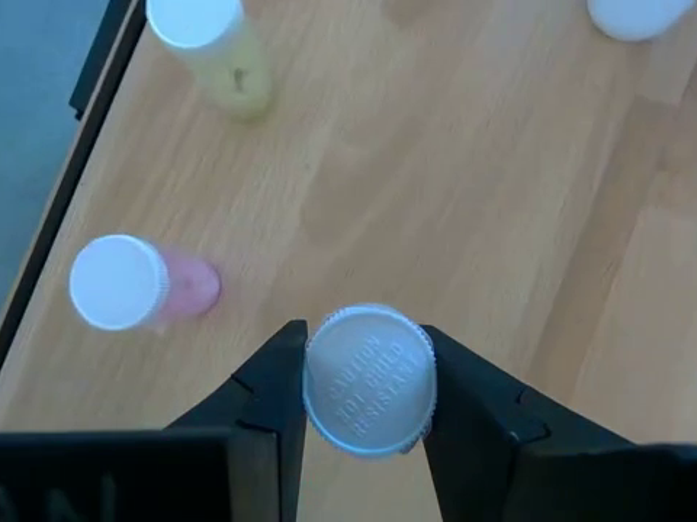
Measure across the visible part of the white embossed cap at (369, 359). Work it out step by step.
True size ≈ 2.8 cm
Edges: (369, 305), (369, 457)
Apparent size = 457 - 305 = 152 px
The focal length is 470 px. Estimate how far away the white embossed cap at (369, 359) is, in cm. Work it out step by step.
Depth = focal length * true size / apparent size = 470 * 2.8 / 152 = 8.7 cm
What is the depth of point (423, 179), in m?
0.183
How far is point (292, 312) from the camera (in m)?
0.185
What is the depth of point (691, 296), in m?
0.214
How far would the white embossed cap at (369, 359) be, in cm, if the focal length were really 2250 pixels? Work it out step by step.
Depth = focal length * true size / apparent size = 2250 * 2.8 / 152 = 41.4 cm
